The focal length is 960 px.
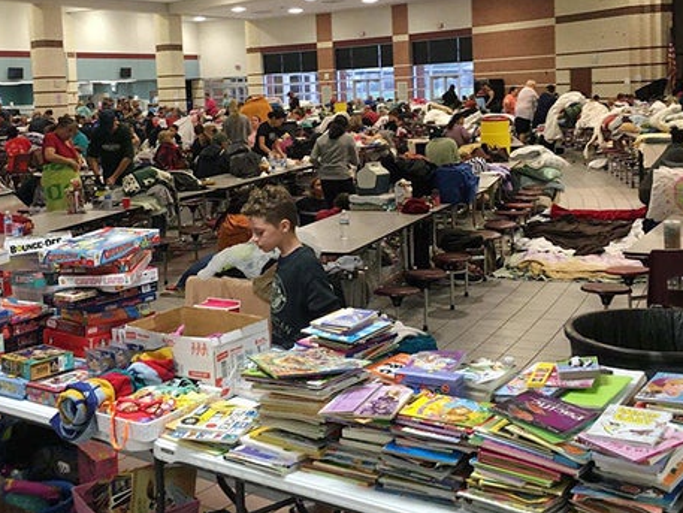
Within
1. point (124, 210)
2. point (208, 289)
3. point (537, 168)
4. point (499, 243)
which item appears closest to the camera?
point (208, 289)

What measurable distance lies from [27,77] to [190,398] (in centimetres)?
2620

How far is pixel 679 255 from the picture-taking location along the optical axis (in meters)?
6.22

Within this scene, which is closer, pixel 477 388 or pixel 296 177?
pixel 477 388

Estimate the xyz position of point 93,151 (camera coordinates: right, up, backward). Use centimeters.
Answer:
(-338, 143, -1296)

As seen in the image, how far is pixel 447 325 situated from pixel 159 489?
5347 mm

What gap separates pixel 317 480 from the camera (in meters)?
2.91

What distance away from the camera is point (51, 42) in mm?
20639

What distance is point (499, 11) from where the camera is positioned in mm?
26987

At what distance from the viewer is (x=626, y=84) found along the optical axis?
22967mm

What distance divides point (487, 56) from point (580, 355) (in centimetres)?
2438

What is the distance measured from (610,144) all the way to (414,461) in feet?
53.1

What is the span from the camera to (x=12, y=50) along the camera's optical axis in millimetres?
26924

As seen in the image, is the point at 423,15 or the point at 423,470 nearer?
the point at 423,470

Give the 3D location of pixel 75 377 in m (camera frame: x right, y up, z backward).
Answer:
(-1.05, -0.48, -3.73)

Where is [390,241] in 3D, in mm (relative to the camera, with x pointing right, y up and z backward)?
(566, 172, -11070)

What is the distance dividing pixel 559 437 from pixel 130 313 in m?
2.34

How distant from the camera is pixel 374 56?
31.6 metres

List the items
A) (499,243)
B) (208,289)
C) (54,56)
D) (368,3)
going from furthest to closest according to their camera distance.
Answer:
(368,3) → (54,56) → (499,243) → (208,289)

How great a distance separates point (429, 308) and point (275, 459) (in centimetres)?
641

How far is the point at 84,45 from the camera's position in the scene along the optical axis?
94.9 feet

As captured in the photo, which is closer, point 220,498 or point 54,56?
point 220,498

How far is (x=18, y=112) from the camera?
27046 mm
